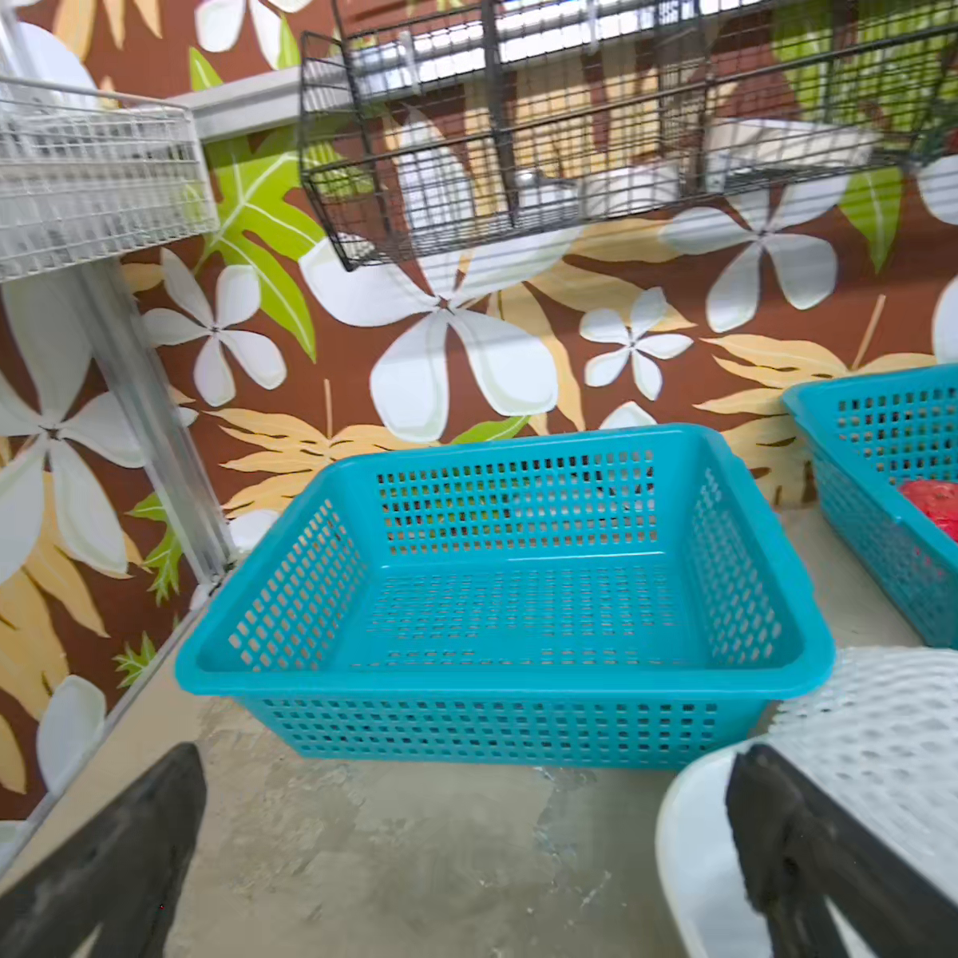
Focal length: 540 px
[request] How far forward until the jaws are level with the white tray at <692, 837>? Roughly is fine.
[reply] roughly 0.08 metres
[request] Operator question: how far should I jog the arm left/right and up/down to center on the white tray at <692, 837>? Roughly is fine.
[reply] right 0.10 metres; down 0.16 metres
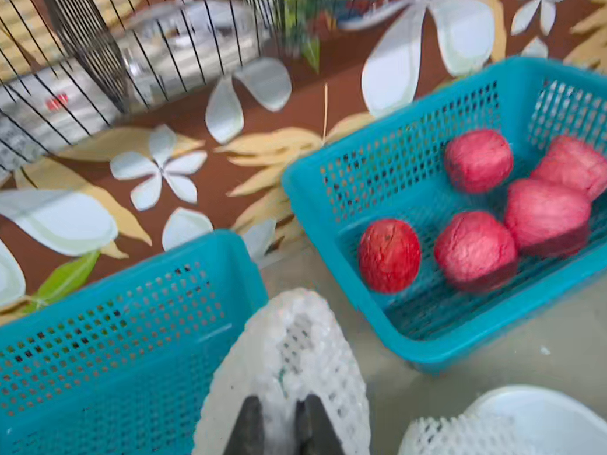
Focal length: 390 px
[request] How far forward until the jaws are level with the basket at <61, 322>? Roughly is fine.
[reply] roughly 0.24 metres
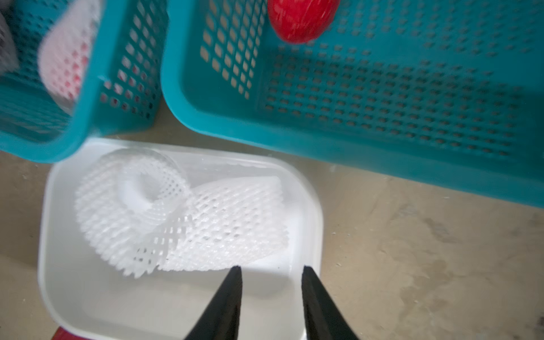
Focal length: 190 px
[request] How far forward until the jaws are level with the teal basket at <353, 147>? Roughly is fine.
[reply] roughly 0.04 metres
